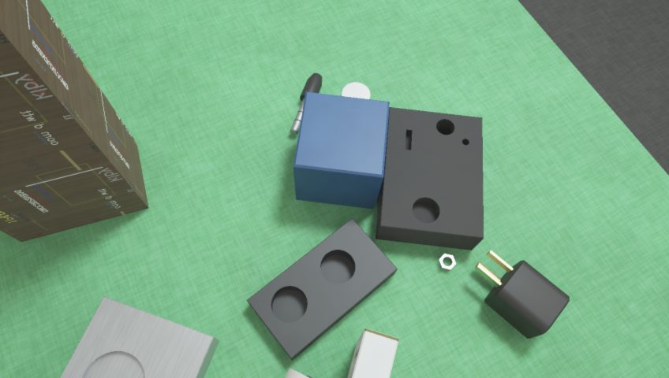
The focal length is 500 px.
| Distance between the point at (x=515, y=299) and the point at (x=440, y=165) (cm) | 9.7 |
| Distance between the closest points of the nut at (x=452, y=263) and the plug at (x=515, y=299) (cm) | 1.2 |
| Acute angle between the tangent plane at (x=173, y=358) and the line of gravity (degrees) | 90 |
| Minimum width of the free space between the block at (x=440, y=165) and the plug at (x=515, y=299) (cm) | 0.8 |
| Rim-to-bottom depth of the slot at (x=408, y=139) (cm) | 0.7 |
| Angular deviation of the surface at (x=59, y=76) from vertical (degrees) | 0 |
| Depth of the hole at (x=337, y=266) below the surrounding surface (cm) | 1.2 |
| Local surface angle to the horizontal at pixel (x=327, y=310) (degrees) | 0 |
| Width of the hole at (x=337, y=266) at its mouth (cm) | 2.2 |
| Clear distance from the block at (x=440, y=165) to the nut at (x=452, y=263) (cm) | 0.6 |
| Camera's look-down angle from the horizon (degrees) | 66 |
